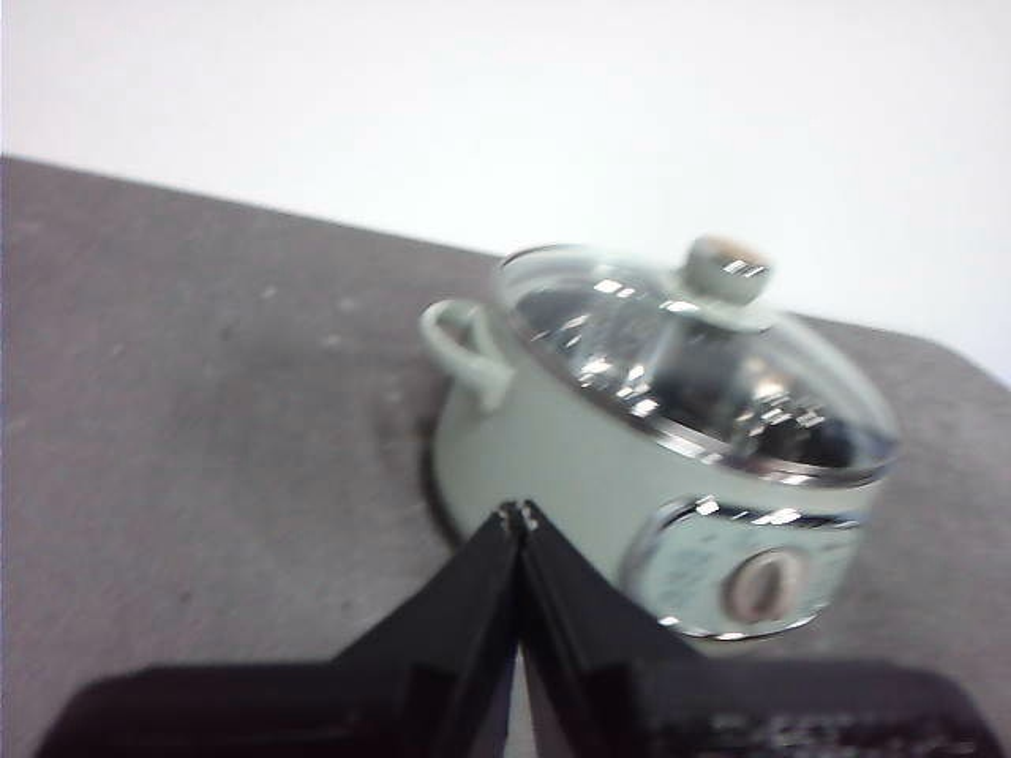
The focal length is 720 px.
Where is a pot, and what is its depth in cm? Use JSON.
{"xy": [672, 450], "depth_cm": 31.0}
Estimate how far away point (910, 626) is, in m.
0.48
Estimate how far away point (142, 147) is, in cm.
70.7
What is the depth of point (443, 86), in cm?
75.4
